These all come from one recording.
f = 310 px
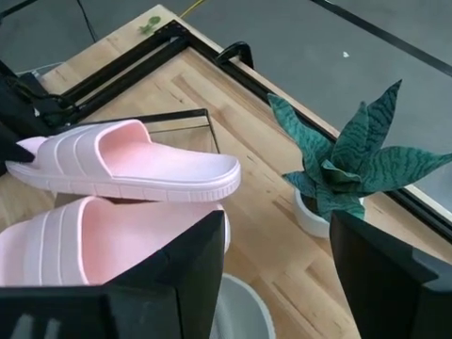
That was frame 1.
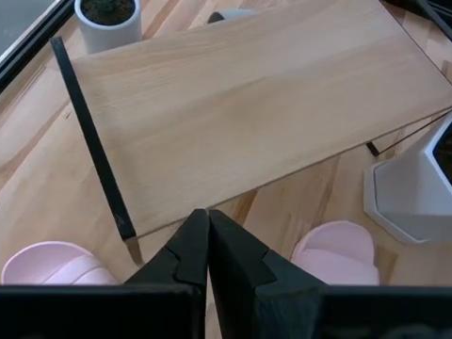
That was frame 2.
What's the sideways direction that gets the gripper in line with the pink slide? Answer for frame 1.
left
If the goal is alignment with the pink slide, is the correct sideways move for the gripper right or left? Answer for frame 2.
right
